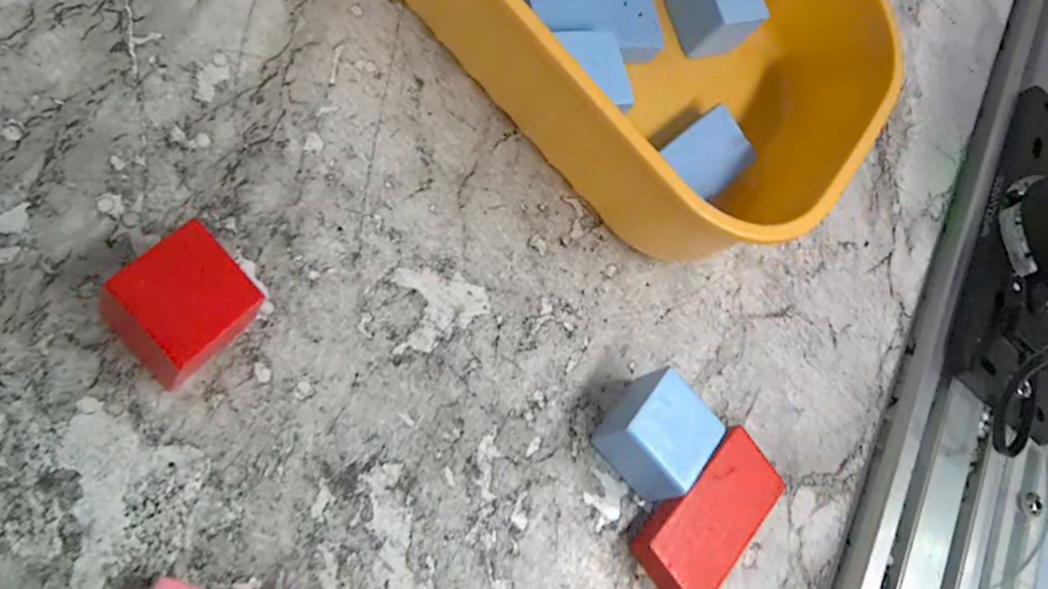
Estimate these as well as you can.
(1) Of the red cube at (182,301) and the blue cube at (654,440), which sits deeper in the scene?
Solution: The blue cube
(2) Can the hand, opened 7 centimeters, get around the blue cube at (654,440)? Yes or no?
Solution: Yes
(3) How far do you reckon the blue cube at (654,440) is from the red cube at (182,301) (centimetres)?
Solution: Roughly 15.0 centimeters
